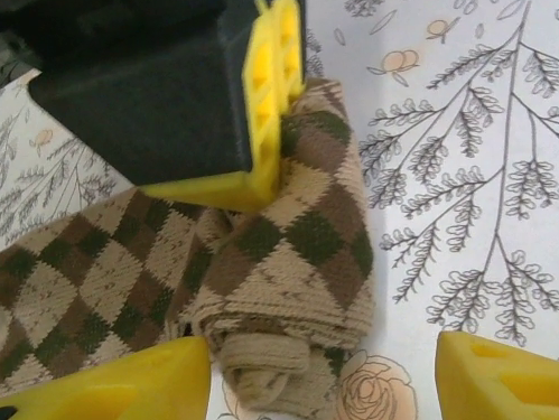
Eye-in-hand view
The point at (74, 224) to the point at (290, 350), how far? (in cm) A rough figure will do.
About 13 cm apart.
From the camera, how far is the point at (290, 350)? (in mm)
Depth: 99 mm.
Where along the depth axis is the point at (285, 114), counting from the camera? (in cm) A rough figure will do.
About 12 cm from the camera.
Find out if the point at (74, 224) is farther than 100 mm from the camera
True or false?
true
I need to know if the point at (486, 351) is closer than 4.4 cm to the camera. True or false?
false
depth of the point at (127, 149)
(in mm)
Depth: 111 mm.
